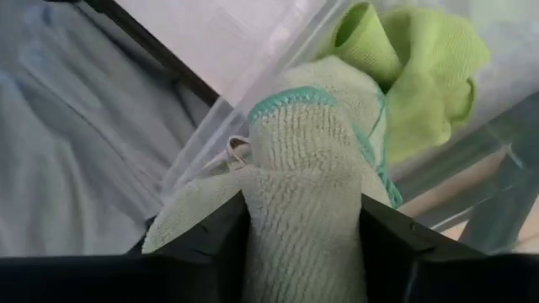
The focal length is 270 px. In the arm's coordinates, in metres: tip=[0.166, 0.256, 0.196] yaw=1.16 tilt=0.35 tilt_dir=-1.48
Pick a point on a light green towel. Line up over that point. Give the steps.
Light green towel: at (307, 167)
Spot straight below the gripper: (300, 199)
Offset right in the image ≈ 0.005 m
Offset up in the image ≈ 0.024 m
Image right, in the arm's axes = (cos(yaw), sin(yaw)) = (cos(1.16), sin(1.16)) = (0.399, 0.917)
Image up, in the arm's axes = (-sin(yaw), cos(yaw)) = (-0.917, 0.399)
Move = offset right * image right + offset up * image up = 0.005 * (0.399, 0.917) + 0.024 * (-0.917, 0.399) = (-0.020, 0.014) m
New position = tip + move = (0.166, 0.256) + (-0.020, 0.014) = (0.146, 0.270) m
Distance to move = sqrt((-0.020)^2 + 0.014^2) = 0.024 m
Lined up to begin with (within 0.02 m)? 0.024 >= 0.02, so no
